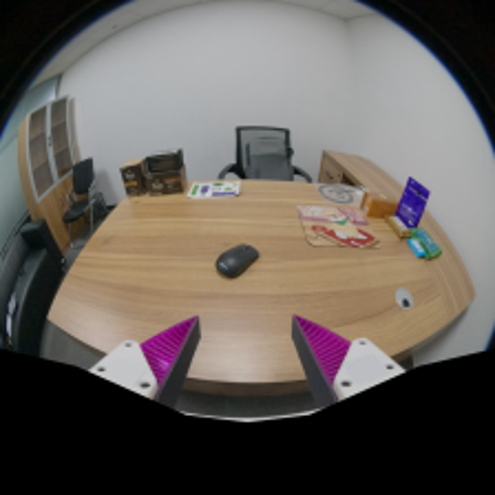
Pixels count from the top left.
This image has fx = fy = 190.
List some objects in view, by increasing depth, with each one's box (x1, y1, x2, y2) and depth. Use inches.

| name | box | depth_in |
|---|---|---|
| black computer mouse | [217, 243, 259, 278] | 16.2 |
| orange box | [362, 192, 398, 219] | 22.9 |
| brown cardboard box | [119, 159, 146, 197] | 24.7 |
| brown cardboard box | [146, 164, 188, 194] | 26.3 |
| black chair | [219, 126, 312, 183] | 49.2 |

